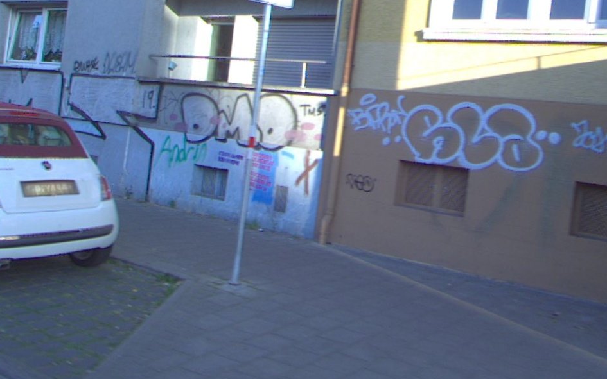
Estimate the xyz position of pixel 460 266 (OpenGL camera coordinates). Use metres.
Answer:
(1.95, -0.92, -7.75)

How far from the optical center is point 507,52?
7.47 m

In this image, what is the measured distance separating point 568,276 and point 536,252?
423mm

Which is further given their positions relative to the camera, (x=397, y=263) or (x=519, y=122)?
(x=397, y=263)

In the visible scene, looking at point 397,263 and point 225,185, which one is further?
point 225,185

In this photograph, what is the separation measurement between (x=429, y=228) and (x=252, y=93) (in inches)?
143

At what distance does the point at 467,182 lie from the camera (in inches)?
313

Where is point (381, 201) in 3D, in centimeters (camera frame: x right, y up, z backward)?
(106, -16, -843)

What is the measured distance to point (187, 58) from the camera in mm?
12314

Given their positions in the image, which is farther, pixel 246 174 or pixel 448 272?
pixel 246 174

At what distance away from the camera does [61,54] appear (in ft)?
42.4

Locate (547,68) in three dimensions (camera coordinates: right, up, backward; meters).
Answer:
(2.87, 1.37, -7.19)

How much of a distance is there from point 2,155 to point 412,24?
16.8 ft

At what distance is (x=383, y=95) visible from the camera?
843 cm

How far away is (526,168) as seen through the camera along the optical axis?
23.8 feet

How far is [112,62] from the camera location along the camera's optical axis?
1180cm

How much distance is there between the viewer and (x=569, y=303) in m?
6.65

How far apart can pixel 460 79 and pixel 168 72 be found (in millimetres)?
5491

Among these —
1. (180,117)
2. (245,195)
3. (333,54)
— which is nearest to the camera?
(333,54)

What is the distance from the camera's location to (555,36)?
278 inches

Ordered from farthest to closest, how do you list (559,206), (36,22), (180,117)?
(36,22) > (180,117) > (559,206)

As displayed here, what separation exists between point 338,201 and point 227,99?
8.85ft

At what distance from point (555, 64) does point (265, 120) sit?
440 centimetres
